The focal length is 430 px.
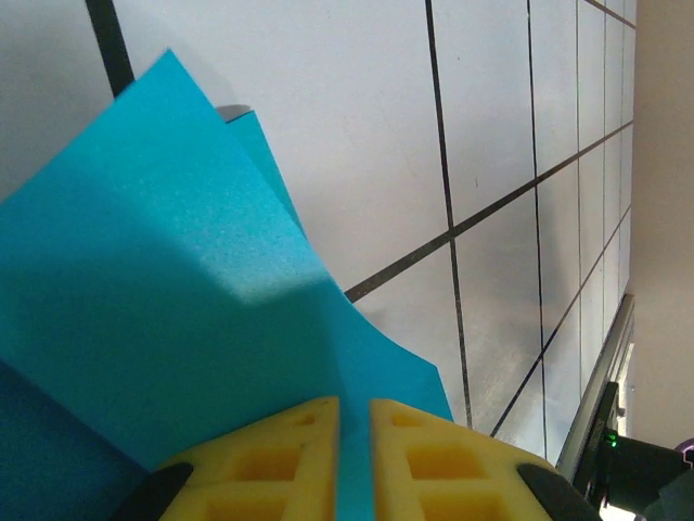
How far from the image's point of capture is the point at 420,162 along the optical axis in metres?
0.131

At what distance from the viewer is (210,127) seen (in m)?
0.071

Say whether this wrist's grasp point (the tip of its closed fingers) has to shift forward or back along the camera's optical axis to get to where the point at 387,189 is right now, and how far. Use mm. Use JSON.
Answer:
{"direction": "forward", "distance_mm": 25}

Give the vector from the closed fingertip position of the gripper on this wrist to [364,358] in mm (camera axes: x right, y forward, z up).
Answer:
(3, 7, 12)

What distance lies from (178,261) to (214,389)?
23 millimetres

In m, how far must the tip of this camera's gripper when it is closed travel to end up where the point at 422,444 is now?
0.026

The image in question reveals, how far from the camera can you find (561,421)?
11.88 inches

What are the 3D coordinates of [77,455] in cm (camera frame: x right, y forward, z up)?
(-3.9, 6.1, -2.8)

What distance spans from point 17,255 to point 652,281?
721 mm

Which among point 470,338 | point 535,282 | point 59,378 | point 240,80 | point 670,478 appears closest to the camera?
point 59,378

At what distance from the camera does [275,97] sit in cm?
8.6

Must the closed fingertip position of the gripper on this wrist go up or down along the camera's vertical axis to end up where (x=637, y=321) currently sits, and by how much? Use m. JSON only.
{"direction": "down", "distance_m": 0.053}

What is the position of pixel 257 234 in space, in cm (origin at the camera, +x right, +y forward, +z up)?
(-1.6, 7.9, 0.5)

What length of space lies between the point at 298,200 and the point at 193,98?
0.031m

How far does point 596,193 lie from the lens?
354 millimetres

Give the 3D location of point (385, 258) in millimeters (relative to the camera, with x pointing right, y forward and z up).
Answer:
(11, 120, 1)

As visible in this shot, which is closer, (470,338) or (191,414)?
(191,414)

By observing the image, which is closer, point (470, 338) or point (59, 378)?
point (59, 378)

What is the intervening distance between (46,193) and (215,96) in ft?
0.109

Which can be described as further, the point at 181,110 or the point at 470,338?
the point at 470,338

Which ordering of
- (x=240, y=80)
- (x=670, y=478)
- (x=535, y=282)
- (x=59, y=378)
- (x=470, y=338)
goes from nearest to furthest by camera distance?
(x=59, y=378) → (x=240, y=80) → (x=470, y=338) → (x=535, y=282) → (x=670, y=478)

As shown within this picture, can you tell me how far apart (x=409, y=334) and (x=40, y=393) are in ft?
0.316

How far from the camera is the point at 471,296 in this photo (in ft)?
0.547

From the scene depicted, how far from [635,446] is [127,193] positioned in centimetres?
46.3

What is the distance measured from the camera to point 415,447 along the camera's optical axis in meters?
0.071

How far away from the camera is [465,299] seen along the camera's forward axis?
0.533 feet

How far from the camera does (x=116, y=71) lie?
0.063 meters
